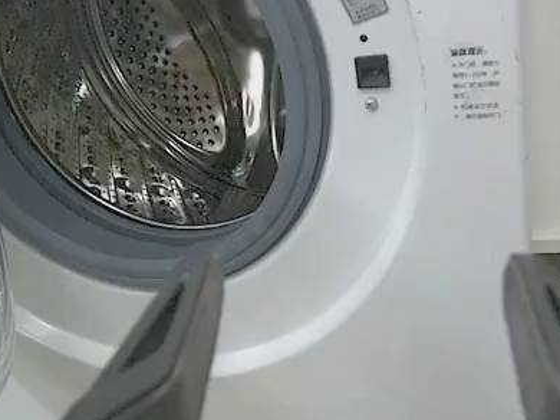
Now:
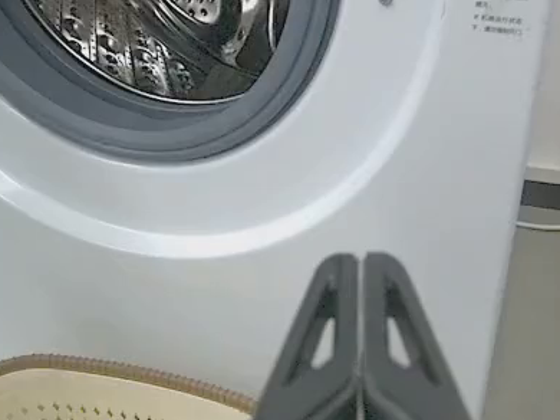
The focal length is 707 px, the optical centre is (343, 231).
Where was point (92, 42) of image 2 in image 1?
[111, 185]
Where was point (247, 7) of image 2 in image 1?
[251, 132]
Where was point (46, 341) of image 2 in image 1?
out of view
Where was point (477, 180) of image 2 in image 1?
[485, 258]
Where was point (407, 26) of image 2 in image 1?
[395, 125]
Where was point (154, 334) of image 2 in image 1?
out of view
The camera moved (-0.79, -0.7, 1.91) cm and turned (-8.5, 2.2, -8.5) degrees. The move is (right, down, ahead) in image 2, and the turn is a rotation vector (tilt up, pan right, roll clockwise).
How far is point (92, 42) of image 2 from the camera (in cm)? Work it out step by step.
In image 1: (111, 185)
Lens distortion: small
With the camera's turn undone = (111, 185) rotated by (8.5, -2.2, 8.5) degrees = (92, 39)
Disparity in y = 39 − 42 = -3 px, too small to triangulate
Estimated depth ≈ 71.9 cm
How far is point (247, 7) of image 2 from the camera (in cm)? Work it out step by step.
In image 1: (251, 132)
Lens distortion: small
With the camera's turn undone = (251, 132) rotated by (8.5, -2.2, 8.5) degrees = (244, 6)
Disparity in x = 244 − 247 = -3 px, too small to triangulate
Estimated depth ≈ 86.0 cm
